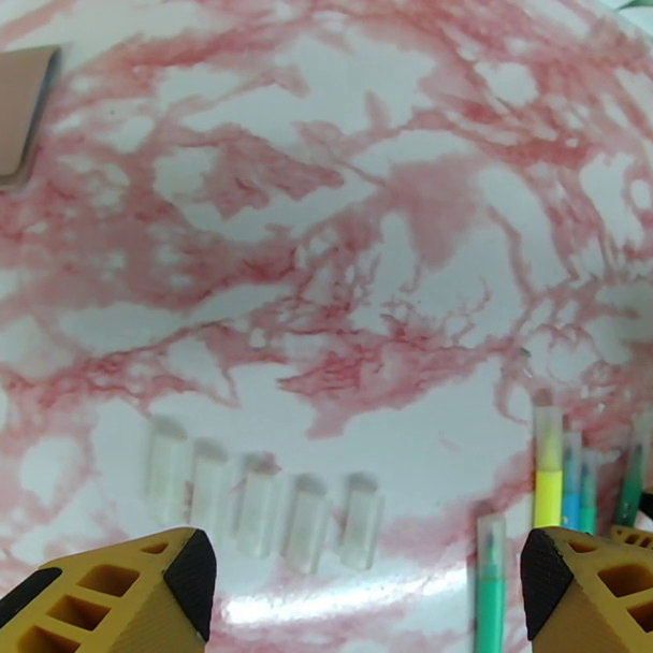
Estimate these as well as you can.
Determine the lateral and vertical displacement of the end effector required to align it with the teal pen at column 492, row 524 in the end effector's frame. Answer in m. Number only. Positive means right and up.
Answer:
[0.062, -0.101]
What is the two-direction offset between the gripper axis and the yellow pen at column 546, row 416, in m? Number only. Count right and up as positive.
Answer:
[0.095, -0.063]
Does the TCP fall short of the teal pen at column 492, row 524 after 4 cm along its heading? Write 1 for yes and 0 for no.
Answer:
1
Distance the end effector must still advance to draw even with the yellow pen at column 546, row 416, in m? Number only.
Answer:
0.127
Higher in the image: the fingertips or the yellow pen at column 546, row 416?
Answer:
the yellow pen at column 546, row 416
